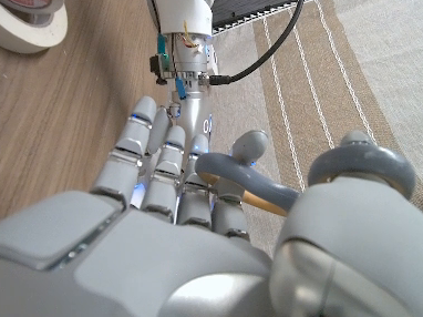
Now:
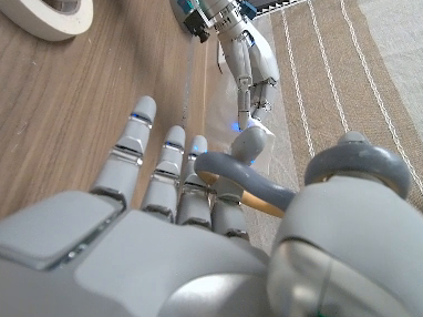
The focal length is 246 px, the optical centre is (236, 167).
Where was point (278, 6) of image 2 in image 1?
[259, 14]
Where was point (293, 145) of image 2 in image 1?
[277, 150]
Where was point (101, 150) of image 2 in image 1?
[77, 160]
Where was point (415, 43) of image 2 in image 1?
[390, 50]
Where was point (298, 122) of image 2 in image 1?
[281, 127]
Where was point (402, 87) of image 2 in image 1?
[378, 92]
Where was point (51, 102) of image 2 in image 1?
[23, 114]
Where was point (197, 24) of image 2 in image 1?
moved
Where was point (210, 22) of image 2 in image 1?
moved
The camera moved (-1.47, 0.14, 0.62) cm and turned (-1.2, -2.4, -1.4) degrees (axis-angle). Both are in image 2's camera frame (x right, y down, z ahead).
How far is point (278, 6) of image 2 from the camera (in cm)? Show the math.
Same point in image 1: (259, 14)
Lens distortion: small, but non-square pixels can throw off triangulation
Depth by eye ≈ 103.5 cm
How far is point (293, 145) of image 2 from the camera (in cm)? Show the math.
Same point in image 1: (277, 150)
Lens distortion: small
Without the rotation = (277, 150) rotated by (1.2, 2.4, 1.4) degrees = (288, 146)
Disparity in x = 288 − 293 = -5 px, too small to triangulate
Depth by eye ≈ 73.5 cm
